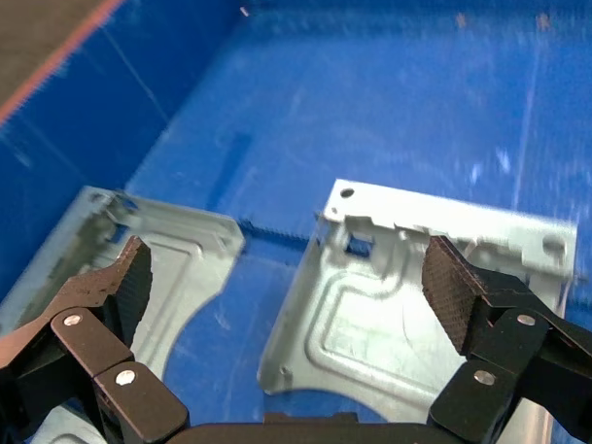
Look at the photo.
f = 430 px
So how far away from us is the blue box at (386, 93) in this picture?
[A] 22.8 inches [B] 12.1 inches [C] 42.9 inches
[B]
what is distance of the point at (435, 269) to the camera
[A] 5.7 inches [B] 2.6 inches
[A]
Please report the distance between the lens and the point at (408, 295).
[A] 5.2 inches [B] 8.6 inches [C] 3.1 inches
[B]
